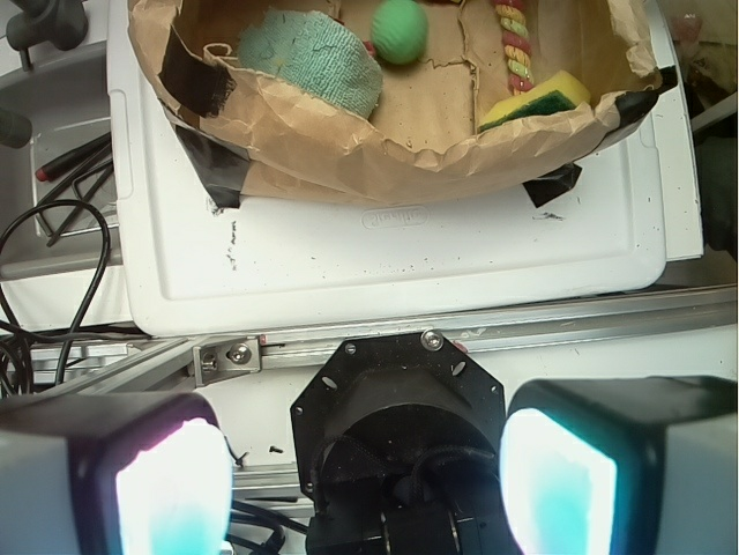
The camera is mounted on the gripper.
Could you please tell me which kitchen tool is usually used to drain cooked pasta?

A colander

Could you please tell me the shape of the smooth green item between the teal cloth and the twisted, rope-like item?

Round, like a ball

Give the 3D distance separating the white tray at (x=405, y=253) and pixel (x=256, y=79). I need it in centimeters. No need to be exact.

Straight line: 17 centimetres.

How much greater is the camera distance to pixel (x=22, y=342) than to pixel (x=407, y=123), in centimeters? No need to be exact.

5 centimetres farther.

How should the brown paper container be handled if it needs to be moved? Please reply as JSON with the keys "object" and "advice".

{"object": "brown paper container", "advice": "Support it from underneath and move it slowly, as the crumpled paper could tear and the items inside could spill."}

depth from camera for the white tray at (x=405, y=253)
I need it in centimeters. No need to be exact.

About 28 centimetres.

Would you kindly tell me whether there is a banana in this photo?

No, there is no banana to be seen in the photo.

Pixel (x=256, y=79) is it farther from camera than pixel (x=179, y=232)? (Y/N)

N

